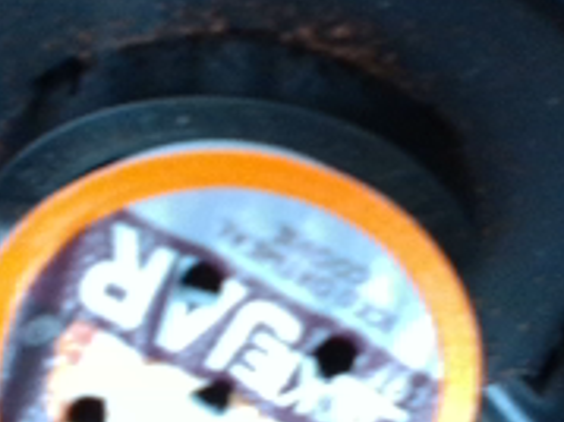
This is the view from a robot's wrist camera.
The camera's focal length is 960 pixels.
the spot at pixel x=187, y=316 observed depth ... 0.09 metres
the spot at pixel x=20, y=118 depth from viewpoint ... 0.11 metres
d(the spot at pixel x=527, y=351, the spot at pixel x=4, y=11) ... 0.08 metres
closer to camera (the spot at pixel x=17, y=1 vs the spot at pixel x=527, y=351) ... the spot at pixel x=17, y=1
